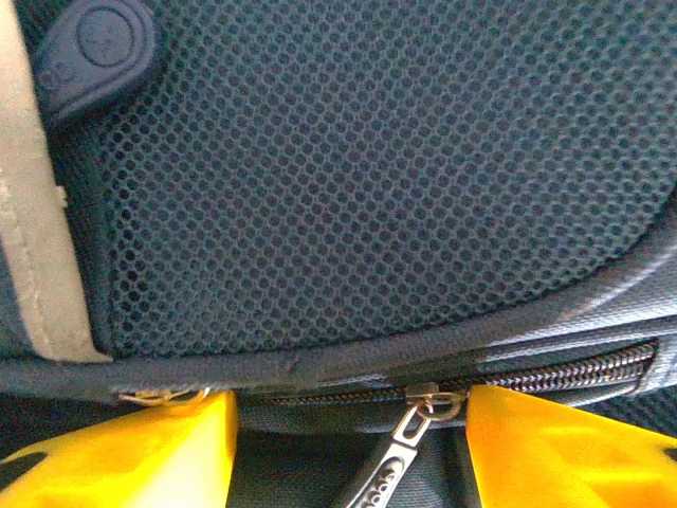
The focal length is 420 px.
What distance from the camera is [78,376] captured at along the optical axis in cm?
7.1

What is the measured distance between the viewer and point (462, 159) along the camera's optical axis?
0.071 meters

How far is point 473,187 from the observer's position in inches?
2.80

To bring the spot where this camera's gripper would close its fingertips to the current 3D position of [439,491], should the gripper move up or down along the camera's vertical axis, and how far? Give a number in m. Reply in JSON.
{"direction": "down", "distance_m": 0.022}

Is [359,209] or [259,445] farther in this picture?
[259,445]

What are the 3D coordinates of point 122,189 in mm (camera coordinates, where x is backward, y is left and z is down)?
(-74, 40, -12)

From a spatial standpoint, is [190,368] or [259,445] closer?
[190,368]

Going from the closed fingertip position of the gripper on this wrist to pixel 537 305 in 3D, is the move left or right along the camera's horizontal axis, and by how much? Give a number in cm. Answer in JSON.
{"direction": "right", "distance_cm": 3.1}

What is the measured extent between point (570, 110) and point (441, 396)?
0.062 meters

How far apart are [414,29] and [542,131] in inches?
1.13

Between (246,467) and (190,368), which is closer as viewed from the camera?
(190,368)

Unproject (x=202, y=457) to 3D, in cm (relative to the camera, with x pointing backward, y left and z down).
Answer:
(-7.4, 2.6, 3.7)

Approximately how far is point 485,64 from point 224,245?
0.056 metres

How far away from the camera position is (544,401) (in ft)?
0.260

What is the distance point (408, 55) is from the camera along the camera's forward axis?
73mm

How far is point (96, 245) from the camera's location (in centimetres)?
7.4

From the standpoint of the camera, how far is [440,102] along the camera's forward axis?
0.071m

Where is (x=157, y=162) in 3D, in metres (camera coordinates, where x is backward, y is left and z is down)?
(-0.074, 0.034, -0.017)

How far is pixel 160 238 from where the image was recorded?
0.075 meters

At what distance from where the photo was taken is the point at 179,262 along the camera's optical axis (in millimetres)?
75

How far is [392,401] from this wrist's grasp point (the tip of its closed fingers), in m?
0.010

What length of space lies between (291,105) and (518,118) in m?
0.039

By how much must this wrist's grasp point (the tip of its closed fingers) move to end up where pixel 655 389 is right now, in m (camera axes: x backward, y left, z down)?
(-0.005, -0.073, -0.003)

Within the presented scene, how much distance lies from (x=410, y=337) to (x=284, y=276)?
0.024 m
